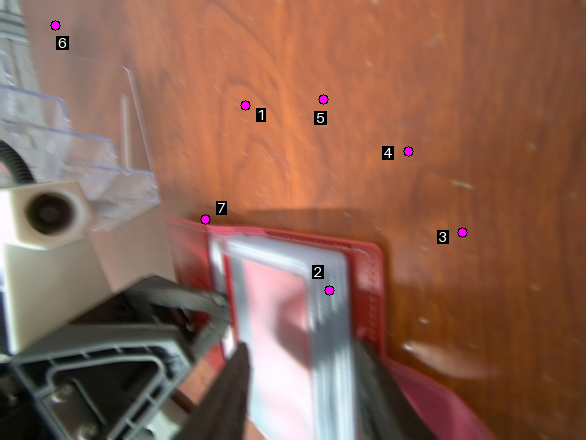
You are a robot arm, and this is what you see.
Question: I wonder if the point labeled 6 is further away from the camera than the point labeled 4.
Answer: yes

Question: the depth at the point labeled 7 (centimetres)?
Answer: The depth is 16 centimetres.

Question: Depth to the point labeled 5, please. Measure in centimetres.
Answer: 9 centimetres.

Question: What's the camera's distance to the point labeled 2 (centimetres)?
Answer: Maybe 9 centimetres.

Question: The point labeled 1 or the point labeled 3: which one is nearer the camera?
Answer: It looks like the point labeled 3 is nearer.

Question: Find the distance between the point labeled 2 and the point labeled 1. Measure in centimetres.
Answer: Roughly 9 centimetres in a straight line.

